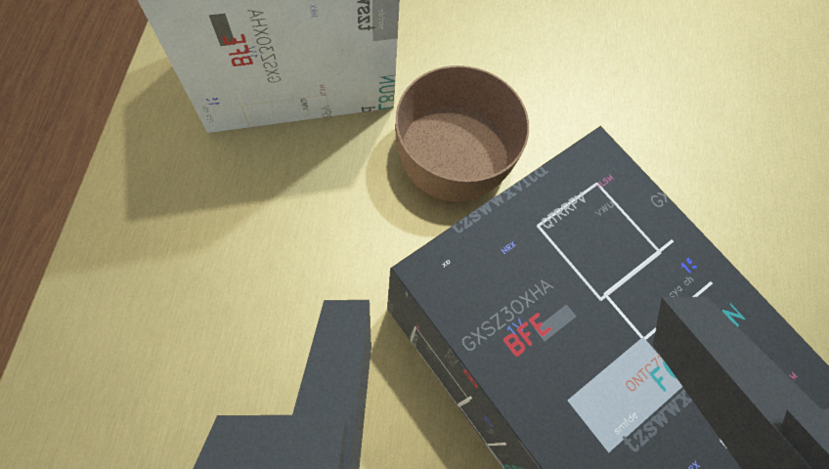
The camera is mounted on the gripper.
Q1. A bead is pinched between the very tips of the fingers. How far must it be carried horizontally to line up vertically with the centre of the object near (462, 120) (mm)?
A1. 196 millimetres.

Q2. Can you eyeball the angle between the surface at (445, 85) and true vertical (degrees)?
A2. 5 degrees.

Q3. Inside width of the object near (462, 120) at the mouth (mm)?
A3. 95 millimetres.

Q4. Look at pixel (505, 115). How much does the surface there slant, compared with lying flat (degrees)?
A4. 82 degrees.

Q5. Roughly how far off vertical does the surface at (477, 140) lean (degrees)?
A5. 90 degrees.

